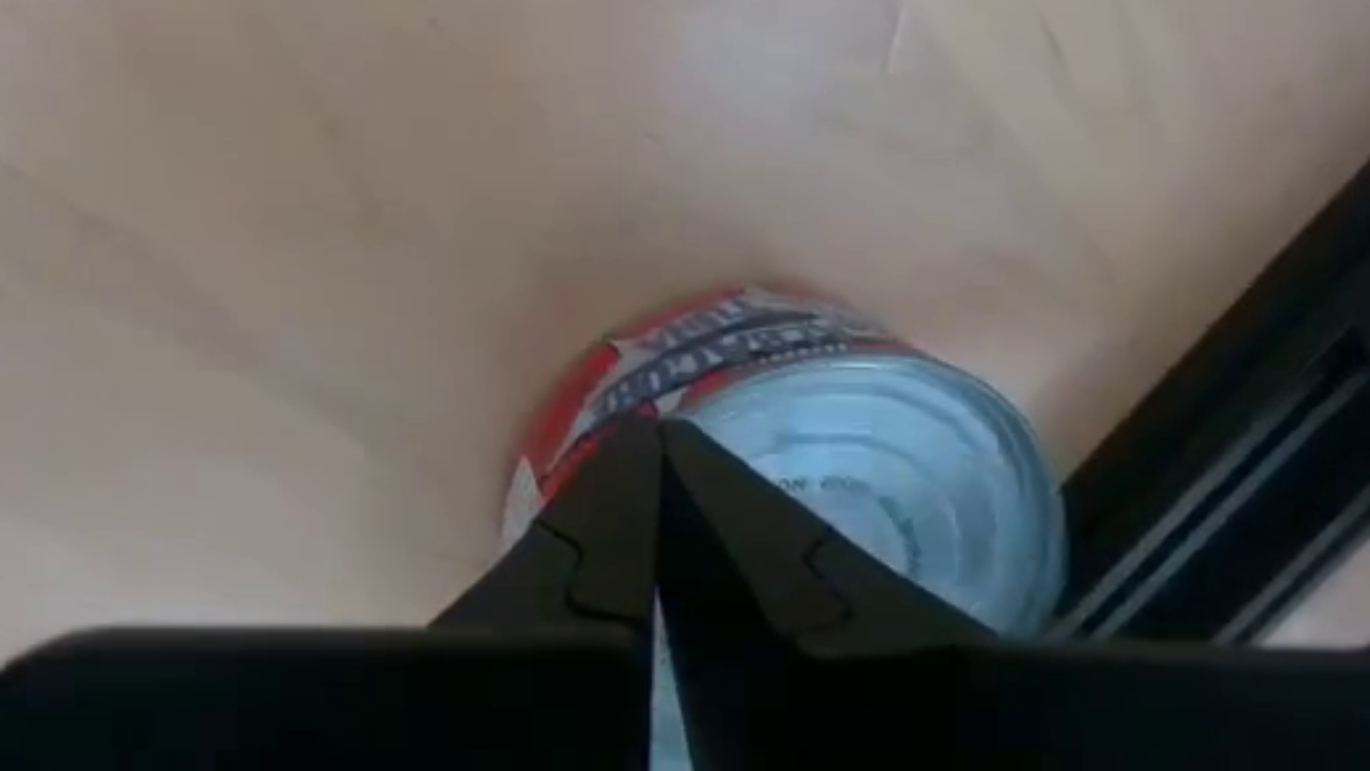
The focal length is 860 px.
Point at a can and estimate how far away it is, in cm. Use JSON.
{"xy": [872, 429], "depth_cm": 12.1}
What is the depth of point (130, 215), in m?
0.11
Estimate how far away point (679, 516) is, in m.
0.08
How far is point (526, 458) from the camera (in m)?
0.14
